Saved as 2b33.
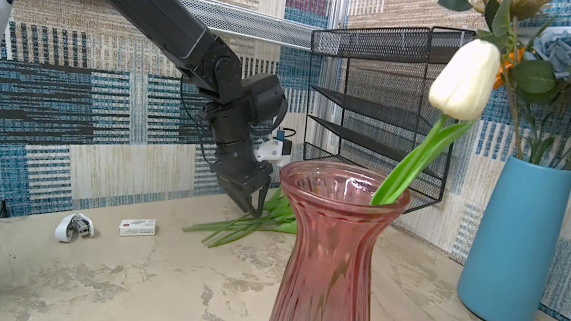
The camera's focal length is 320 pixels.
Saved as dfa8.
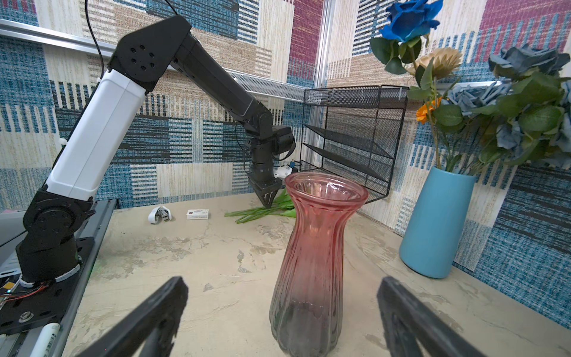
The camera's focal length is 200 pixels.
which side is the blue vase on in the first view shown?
right
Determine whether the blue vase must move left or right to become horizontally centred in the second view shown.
left
